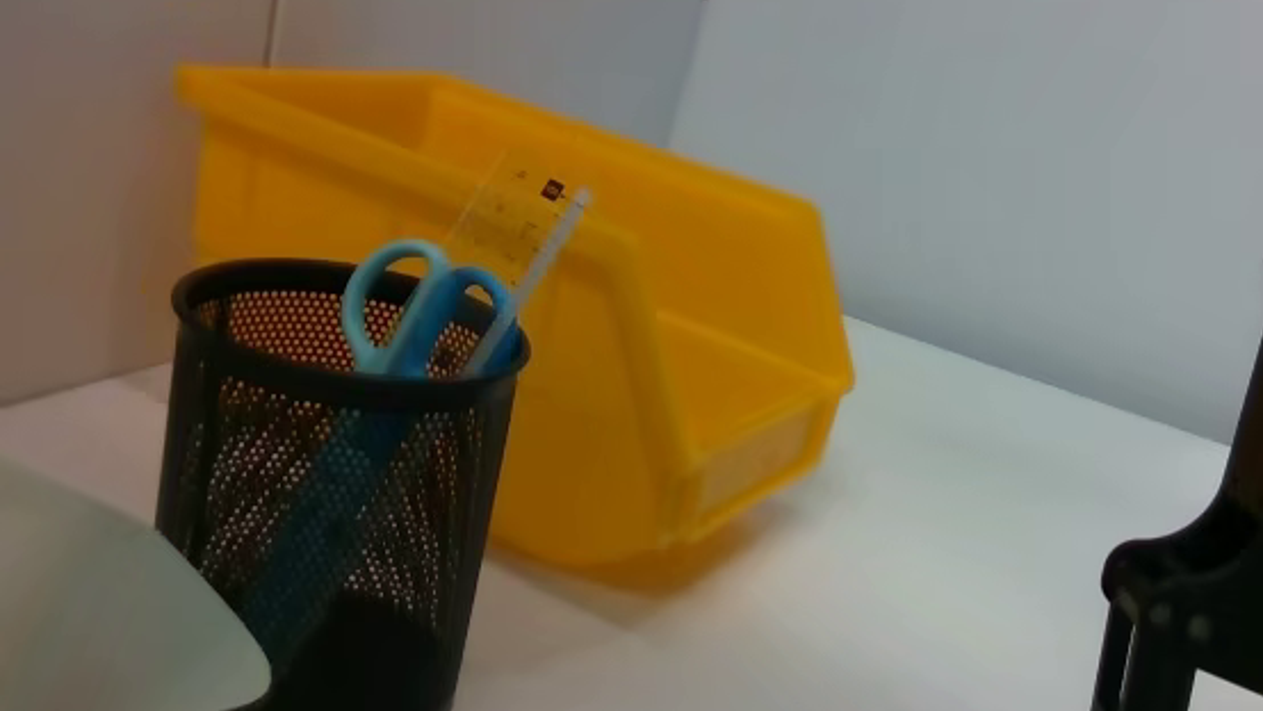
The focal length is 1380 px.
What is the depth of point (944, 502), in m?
0.613
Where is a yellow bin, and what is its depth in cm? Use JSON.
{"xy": [655, 363], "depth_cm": 41.4}
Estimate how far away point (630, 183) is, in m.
0.550
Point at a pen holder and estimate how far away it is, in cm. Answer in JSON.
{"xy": [327, 493], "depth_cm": 31.4}
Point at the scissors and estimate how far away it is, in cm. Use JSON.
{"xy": [443, 288], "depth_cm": 35.2}
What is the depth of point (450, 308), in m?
0.356
